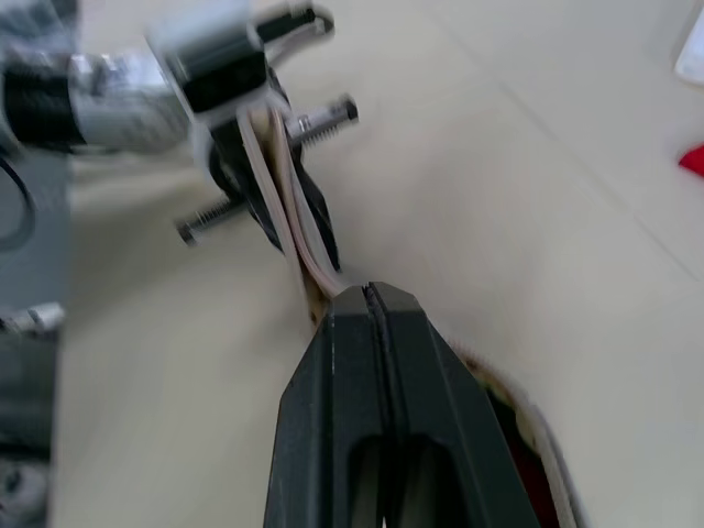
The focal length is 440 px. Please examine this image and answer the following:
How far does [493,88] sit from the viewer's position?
40.9 centimetres

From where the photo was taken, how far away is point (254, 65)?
0.192 meters

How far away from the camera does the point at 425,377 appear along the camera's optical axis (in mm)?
64

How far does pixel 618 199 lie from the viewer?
0.326 m

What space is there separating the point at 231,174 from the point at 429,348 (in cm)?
18.2

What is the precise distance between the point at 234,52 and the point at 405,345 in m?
0.168

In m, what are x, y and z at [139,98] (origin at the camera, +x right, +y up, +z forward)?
(-0.140, 0.112, 0.291)

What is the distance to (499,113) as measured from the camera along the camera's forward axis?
0.388 m

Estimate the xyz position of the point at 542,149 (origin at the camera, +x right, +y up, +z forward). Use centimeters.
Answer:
(16.5, 9.6, 36.1)

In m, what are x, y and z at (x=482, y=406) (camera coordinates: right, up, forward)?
(0.020, -0.021, 0.063)

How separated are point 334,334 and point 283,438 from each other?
17mm

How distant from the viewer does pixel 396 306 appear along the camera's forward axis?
0.077m

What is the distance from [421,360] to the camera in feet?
0.217

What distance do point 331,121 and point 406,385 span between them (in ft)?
0.647

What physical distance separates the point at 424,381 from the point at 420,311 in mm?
16

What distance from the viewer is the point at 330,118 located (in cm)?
23.4

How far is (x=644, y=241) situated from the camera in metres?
0.305
